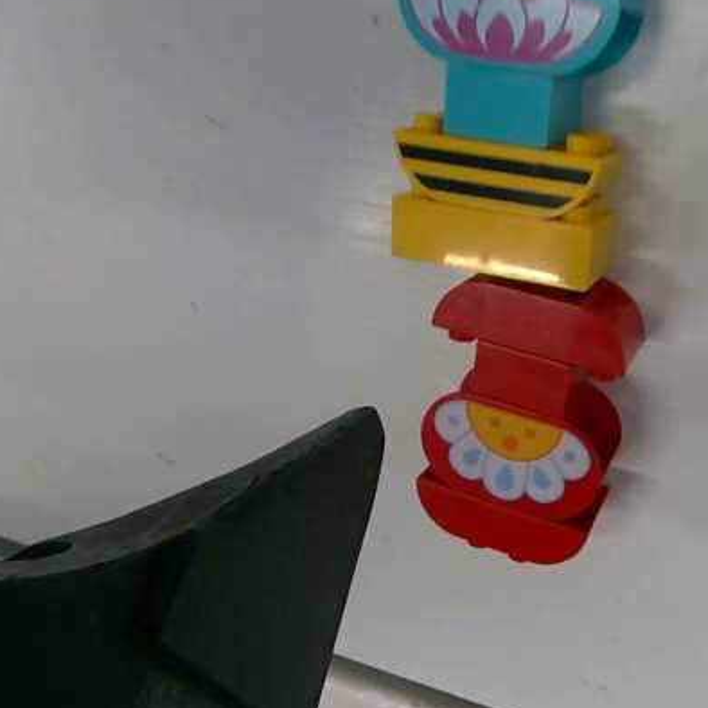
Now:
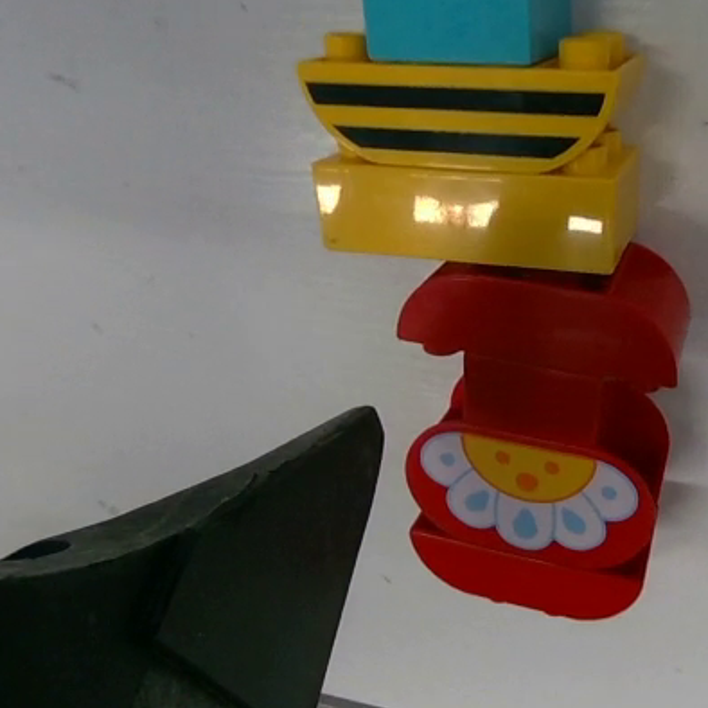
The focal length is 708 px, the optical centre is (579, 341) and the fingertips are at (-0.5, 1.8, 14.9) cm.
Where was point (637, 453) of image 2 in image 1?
[592, 428]
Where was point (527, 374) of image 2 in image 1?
[520, 360]
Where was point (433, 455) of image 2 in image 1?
[444, 417]
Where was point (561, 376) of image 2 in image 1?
[543, 363]
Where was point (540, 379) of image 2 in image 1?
[528, 364]
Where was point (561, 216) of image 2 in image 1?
[555, 248]
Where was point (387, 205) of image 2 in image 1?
[439, 230]
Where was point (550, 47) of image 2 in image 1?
[561, 138]
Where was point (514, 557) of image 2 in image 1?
[493, 506]
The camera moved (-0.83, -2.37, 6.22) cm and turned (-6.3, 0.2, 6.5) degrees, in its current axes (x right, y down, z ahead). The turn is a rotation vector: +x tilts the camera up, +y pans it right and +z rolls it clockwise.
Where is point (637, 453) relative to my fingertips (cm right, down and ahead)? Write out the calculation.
Same point in image 1: (592, 428)
Lens distortion: small
With the camera's turn undone = (592, 428) rotated by (6.3, -0.2, -6.5) degrees = (595, 348)
Shift in y = 348 − 453 = -105 px
Pixels from centre = 348 − 341 = 7 px
Depth = (focal length × move down − pixels from centre × move ahead) / shift = (708 × (-2.37) − 7 × 6.22) / (-105) = (-1677.96 − 43.54) / (-105) = -1721.5 / (-105) = 16.4 cm
Right of the camera = (x − centre x) × depth / focal length = (637 − 579) × 16.4 / 708 = 1.3 cm
Down from the camera = (y − centre y) × depth / focal length = (453 − 341) × 16.4 / 708 = 2.6 cm
Offset = (right, down, depth) − fingertips = (1.3, 2.6, 16.4) − (-0.5, 1.8, 14.9) = (1.8, 0.8, 1.5) cm
Would the fingertips close on that exact spot? maybe
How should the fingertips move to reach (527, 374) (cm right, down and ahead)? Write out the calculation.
Same point in image 1: (520, 360)
Lens distortion: small
With the camera's turn undone = (520, 360) rotated by (6.3, -0.2, -6.5) degrees = (515, 289)
Shift in y = 289 − 374 = -85 px
Pixels from centre = 289 − 341 = -52 px
Depth = (focal length × move down − pixels from centre × move ahead) / shift = (708 × (-2.37) − (-52) × 6.22) / (-85) = (-1677.96 − (-323.44)) / (-85) = -1354.52 / (-85) = 15.9 cm
Right of the camera = (x − centre x) × depth / focal length = (527 − 579) × 15.9 / 708 = -1.2 cm
Down from the camera = (y − centre y) × depth / focal length = (374 − 341) × 15.9 / 708 = 0.7 cm
Offset = (right, down, depth) − fingertips = (-1.2, 0.7, 15.9) − (-0.5, 1.8, 14.9) = (-0.7, -1.1, 1.0) cm
Would the fingertips close on that exact spot? no
